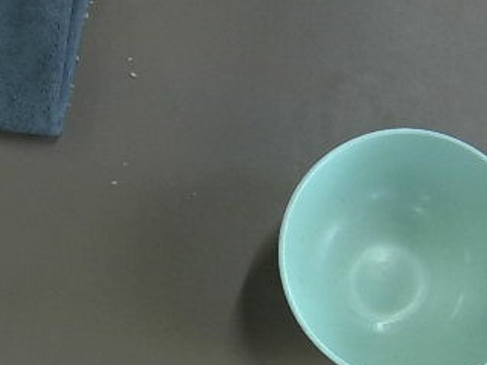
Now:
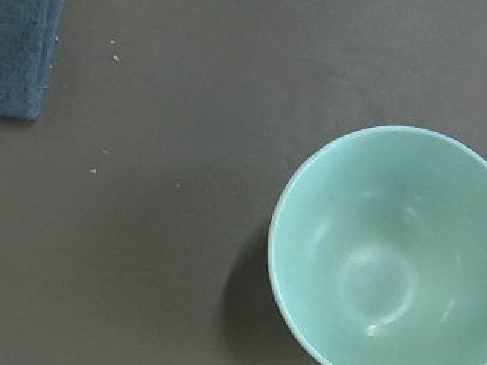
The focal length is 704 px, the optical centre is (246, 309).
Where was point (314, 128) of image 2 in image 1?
[324, 134]
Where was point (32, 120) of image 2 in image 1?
[56, 137]
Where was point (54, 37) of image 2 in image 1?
[74, 57]
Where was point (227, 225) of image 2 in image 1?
[242, 230]
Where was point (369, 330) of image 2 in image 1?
[380, 327]
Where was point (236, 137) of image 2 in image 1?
[249, 145]
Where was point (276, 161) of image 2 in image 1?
[288, 167]
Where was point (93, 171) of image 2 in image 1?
[114, 182]
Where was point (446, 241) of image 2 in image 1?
[455, 238]
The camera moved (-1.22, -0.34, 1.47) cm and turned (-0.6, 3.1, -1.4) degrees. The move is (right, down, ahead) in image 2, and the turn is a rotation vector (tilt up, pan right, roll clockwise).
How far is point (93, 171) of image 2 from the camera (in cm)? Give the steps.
Same point in image 1: (114, 182)
Lens distortion: small
Without the rotation = (114, 182) rotated by (0.6, -3.1, 1.4) degrees = (77, 169)
Parallax in x = 77 - 93 = -16 px
Pixels from centre = 77 - 246 = -169 px
Depth = (focal length * move right - pixels from centre * move ahead) / parallax = (704 * (-1.22) - (-169) * 1.47) / (-16) = (-858.88 - (-248.43)) / (-16) = -610.45 / (-16) = 38.2 cm
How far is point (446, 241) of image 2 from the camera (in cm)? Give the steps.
Same point in image 1: (455, 238)
Lens distortion: small
Without the rotation = (455, 238) rotated by (0.6, -3.1, 1.4) degrees = (416, 236)
Parallax in x = 416 - 446 = -30 px
Pixels from centre = 416 - 246 = 170 px
Depth = (focal length * move right - pixels from centre * move ahead) / parallax = (704 * (-1.22) - 170 * 1.47) / (-30) = (-858.88 - 249.9) / (-30) = -1108.78 / (-30) = 37.0 cm
